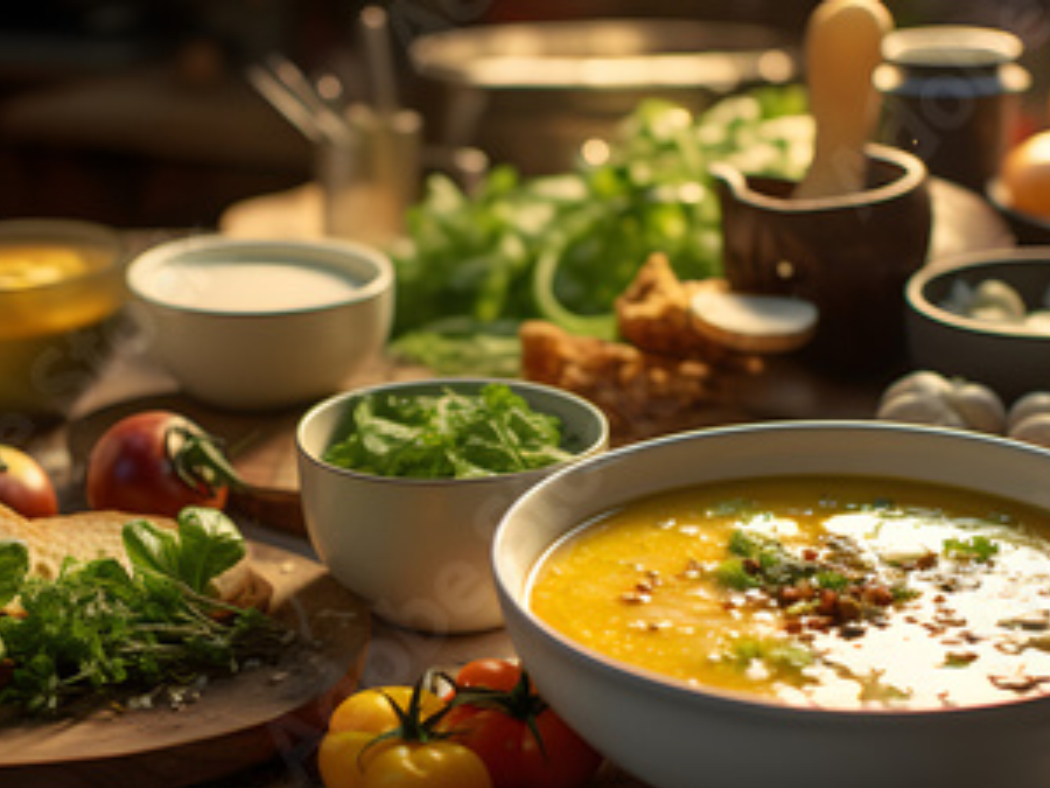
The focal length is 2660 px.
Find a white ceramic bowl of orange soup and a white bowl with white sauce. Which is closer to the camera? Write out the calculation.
White ceramic bowl of orange soup: pixel (852, 621), depth ~ 83.7 cm
White bowl with white sauce: pixel (264, 316), depth ~ 108.1 cm
Depths: 83.7 < 108.1
Closer: white ceramic bowl of orange soup
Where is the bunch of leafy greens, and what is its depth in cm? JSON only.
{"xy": [57, 632], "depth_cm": 87.2}
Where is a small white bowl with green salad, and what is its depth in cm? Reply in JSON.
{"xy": [432, 488], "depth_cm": 91.4}
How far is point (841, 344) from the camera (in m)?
1.13
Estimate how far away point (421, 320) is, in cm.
124.3
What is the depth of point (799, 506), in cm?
91.5
